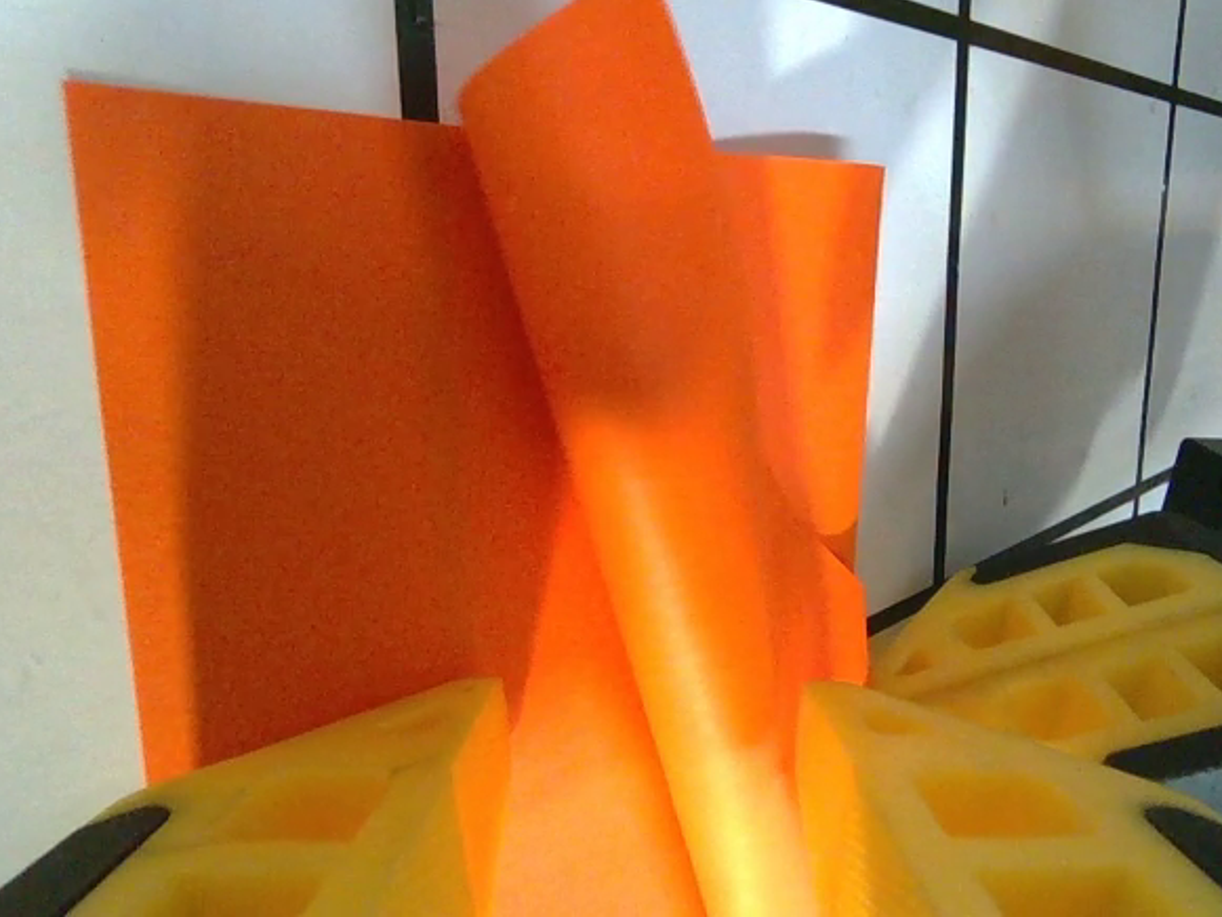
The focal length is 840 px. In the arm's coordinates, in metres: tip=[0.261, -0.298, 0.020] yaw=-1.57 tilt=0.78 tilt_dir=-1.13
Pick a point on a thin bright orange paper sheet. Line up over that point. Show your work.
Thin bright orange paper sheet: at (497, 396)
Spot straight below the gripper: (648, 720)
Offset right in the image ≈ -0.011 m
Offset up in the image ≈ 0.037 m
Image right, in the arm's axes = (cos(yaw), sin(yaw)) = (cos(-1.57), sin(-1.57)) = (0.001, -1.000)
Image up, in the arm's axes = (-sin(yaw), cos(yaw)) = (1.000, 0.001)
Move = offset right × image right + offset up × image up = -0.011 × (0.001, -1.000) + 0.037 × (1.000, 0.001) = (0.037, 0.011) m
Goal = tip + move = (0.261, -0.298) + (0.037, 0.011) = (0.298, -0.287) m
Distance to move = √(0.037² + 0.011²) = 0.039 m
Lined up already (within 0.02 m)? 0.039 ≥ 0.02, so no
